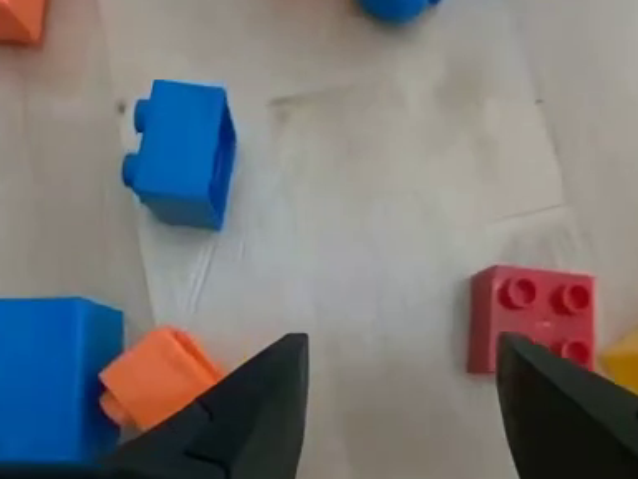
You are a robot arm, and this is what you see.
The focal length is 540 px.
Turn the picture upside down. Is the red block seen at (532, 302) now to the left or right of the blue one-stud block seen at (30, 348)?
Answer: left
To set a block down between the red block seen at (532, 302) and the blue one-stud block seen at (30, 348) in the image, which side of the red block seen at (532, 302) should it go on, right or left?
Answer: left
